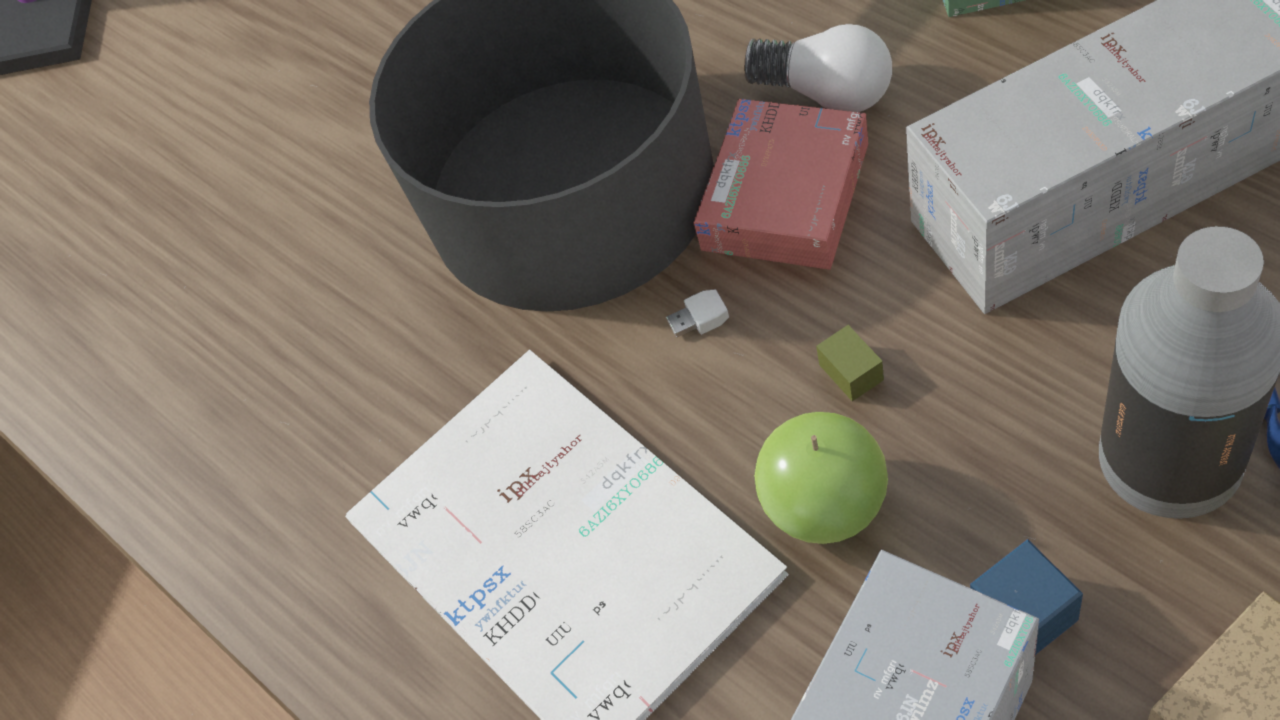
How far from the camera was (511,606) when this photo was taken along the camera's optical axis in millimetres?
682

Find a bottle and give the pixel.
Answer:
(1191,377)

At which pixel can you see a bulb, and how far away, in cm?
(825, 66), 78.0 cm

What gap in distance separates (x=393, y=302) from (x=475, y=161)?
0.100 metres

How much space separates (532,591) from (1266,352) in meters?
0.336

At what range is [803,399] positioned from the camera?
0.722 meters

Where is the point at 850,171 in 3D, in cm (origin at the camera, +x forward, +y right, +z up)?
(76.5, 11.1, 9.9)

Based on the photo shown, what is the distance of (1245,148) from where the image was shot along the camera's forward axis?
718mm

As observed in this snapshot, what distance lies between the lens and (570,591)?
0.680 metres

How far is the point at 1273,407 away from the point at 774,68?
315mm

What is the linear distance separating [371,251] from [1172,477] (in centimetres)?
44.6

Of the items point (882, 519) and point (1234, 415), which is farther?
point (882, 519)

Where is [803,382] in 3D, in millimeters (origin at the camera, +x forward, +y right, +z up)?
(727, 82, -11)

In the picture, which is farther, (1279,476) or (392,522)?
(392,522)

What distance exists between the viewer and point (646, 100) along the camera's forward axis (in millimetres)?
842

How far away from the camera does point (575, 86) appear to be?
858mm

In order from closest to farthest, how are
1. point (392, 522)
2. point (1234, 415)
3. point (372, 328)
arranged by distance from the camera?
point (1234, 415)
point (392, 522)
point (372, 328)

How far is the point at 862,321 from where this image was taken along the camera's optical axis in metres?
0.740

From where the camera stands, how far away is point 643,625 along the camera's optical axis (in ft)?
2.180
